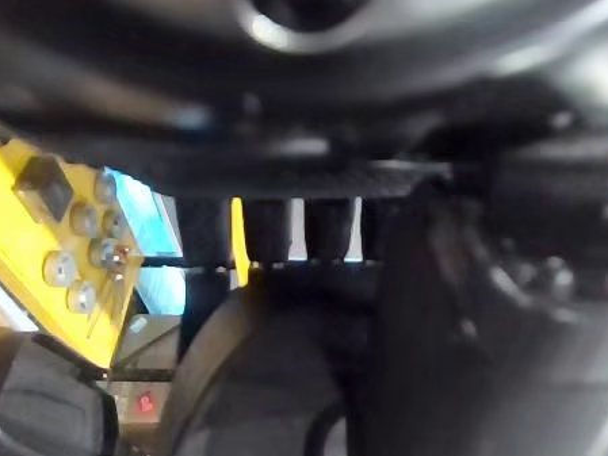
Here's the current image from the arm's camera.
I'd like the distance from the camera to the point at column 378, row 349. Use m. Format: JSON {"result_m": 0.070}
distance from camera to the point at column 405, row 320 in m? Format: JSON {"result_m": 0.061}
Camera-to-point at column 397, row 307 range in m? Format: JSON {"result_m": 0.064}
